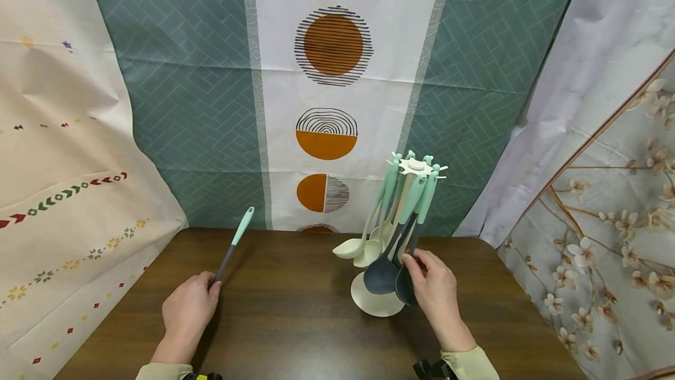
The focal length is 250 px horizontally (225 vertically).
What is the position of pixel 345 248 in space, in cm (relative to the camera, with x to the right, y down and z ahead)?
(1.1, 14.7, 57.6)

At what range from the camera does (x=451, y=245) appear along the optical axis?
0.798 meters

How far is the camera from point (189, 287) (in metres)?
0.482

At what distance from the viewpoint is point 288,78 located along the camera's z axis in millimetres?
543

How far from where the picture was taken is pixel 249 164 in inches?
25.35

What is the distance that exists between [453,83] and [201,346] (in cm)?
81.1

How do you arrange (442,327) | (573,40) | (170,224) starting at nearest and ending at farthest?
(442,327), (573,40), (170,224)

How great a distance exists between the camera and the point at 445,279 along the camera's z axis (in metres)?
0.426

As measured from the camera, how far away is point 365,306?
1.927 feet

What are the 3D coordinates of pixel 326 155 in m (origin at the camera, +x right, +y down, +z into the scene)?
(-0.037, -0.100, 0.646)

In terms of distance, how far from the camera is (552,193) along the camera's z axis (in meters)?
0.572

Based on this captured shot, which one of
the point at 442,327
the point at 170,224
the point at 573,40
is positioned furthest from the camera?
the point at 170,224

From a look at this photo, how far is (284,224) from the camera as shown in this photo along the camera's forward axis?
0.789 m

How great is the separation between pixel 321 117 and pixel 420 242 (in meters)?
0.549

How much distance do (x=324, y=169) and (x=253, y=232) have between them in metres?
0.329

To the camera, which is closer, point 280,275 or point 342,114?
point 342,114

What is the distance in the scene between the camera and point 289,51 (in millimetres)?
507

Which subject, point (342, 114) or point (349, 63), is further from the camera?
point (342, 114)

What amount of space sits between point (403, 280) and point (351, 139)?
381 millimetres

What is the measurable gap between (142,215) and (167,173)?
13.9cm

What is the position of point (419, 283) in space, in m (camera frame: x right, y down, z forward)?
(0.140, 0.185, 0.445)

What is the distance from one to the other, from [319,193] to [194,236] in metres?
0.418

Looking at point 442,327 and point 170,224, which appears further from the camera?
point 170,224
